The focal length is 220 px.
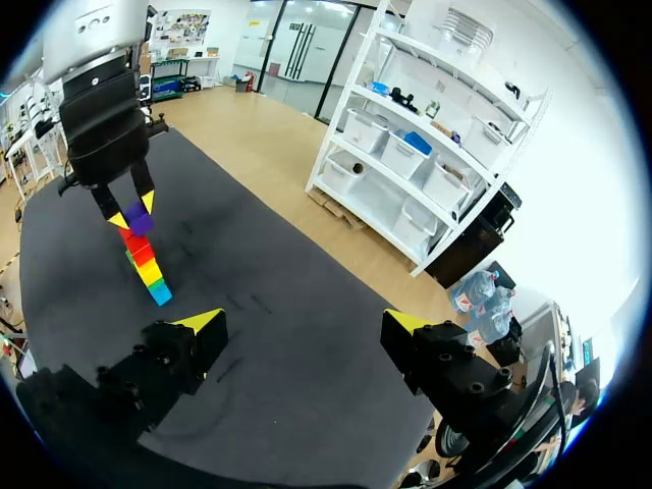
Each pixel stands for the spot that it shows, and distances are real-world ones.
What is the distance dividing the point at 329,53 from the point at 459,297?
3.282m

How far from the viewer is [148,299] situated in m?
0.273

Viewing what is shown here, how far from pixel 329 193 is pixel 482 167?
3.644 ft

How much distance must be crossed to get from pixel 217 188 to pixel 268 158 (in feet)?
5.078

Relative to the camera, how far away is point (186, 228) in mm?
387

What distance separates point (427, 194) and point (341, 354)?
121.2 centimetres

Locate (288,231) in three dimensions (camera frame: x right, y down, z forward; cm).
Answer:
(-5.1, -1.2, 46.6)

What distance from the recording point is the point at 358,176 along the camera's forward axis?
1.440m

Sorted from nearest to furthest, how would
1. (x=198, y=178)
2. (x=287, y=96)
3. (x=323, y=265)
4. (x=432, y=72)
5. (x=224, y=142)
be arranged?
(x=323, y=265) → (x=198, y=178) → (x=432, y=72) → (x=224, y=142) → (x=287, y=96)

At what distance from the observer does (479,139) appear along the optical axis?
0.814 metres

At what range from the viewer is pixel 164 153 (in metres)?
0.512

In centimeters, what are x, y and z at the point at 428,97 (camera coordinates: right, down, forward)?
(86.1, -104.0, 117.7)

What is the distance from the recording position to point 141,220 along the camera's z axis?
20.7cm

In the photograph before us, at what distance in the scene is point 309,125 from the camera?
2.728 metres

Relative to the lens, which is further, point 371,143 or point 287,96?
point 287,96

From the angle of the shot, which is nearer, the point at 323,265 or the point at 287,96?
the point at 323,265

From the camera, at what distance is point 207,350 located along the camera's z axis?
0.079m
